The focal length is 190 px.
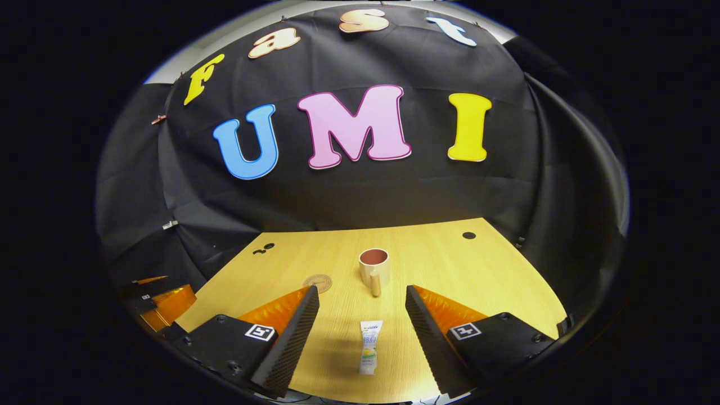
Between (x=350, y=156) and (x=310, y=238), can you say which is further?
(x=310, y=238)

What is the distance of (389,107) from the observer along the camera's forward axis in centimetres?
50.8

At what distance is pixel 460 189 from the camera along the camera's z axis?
0.64 metres

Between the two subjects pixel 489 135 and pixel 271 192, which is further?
pixel 271 192

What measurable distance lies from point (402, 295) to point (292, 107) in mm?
738

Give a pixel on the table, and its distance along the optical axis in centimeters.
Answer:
(484, 281), 36.8 centimeters

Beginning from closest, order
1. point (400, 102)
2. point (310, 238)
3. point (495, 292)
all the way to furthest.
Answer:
point (495, 292)
point (400, 102)
point (310, 238)

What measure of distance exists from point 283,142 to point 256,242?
0.56 m

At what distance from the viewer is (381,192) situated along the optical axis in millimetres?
675

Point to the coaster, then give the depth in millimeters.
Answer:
(318, 282), 490 millimeters

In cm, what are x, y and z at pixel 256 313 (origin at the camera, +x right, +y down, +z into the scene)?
(-7.1, 8.1, 8.7)

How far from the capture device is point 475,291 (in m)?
0.35

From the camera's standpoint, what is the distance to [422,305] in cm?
10.7

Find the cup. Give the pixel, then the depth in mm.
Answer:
(374, 269), 409 mm

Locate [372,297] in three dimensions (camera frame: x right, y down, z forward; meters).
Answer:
(0.029, 0.262, 0.413)

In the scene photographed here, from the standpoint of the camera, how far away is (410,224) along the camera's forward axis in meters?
0.75

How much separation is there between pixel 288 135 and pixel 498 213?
96.3cm

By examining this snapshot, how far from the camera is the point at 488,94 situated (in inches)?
16.52

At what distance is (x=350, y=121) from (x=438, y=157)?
0.34 m

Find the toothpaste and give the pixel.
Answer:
(369,354)

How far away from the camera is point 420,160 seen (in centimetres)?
60.1
